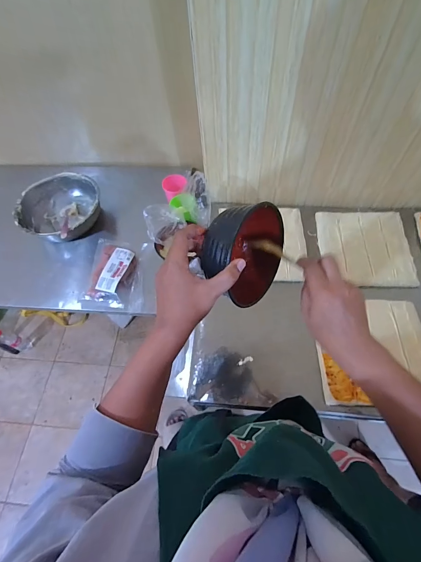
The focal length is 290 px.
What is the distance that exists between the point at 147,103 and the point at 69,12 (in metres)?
0.26

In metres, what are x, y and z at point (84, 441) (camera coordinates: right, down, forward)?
(-0.141, 0.181, 0.319)

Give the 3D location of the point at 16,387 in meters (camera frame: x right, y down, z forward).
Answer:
(-0.994, 0.552, 1.472)

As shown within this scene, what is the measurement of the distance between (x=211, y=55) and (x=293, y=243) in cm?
47.7

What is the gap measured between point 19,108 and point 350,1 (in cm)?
110.1

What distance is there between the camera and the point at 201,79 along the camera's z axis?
0.63 m

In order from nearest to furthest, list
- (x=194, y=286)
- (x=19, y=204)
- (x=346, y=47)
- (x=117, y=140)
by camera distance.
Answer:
(x=194, y=286)
(x=346, y=47)
(x=19, y=204)
(x=117, y=140)

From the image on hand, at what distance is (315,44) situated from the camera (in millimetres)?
555

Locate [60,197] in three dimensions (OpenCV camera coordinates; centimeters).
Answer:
(-53.0, -29.4, 102.8)

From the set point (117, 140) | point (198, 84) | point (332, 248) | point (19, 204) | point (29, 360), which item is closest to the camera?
point (198, 84)

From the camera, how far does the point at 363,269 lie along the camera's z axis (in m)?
0.77

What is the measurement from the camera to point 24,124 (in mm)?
1129

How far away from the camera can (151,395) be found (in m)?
0.34

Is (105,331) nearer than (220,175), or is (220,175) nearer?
(220,175)

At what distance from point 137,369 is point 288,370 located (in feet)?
1.54

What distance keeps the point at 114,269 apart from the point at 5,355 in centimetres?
122.6

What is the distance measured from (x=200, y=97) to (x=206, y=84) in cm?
3.2

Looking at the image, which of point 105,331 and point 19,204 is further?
point 105,331

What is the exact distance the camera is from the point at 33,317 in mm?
1686

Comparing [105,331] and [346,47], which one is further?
[105,331]

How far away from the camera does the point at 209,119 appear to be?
0.70m

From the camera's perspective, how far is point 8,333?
162.6 cm

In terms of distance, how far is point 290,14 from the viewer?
52.0 cm
